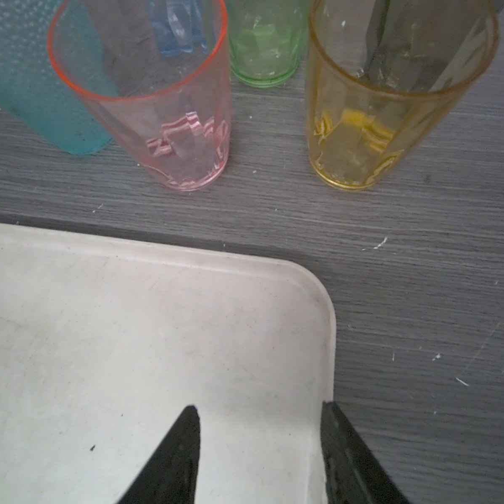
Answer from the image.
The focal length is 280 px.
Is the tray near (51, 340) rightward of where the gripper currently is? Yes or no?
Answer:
No
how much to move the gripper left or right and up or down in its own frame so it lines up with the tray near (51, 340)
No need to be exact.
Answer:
139 millimetres to the left; 38 millimetres down
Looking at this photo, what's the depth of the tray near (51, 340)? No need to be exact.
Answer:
Approx. 179 millimetres
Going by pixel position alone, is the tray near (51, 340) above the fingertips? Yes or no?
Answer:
Yes
